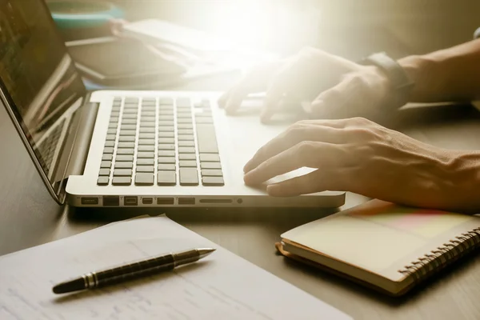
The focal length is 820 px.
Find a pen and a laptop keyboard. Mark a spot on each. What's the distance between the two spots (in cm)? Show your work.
Pen: pixel (133, 270), depth ≈ 58.7 cm
Laptop keyboard: pixel (161, 143), depth ≈ 75.8 cm
Offset in the image plane ≈ 9.5 cm
Depth offset = 75.8 − 58.7 = 17.1 cm
Distance = √(offset in the image plane² + depth offset²) = √(9.5² + 17.1²) = 19.6 cm
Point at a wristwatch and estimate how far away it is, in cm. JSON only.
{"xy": [393, 77], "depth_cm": 91.6}
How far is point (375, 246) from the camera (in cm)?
60.8
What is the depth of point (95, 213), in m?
0.681
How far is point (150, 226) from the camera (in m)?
0.650
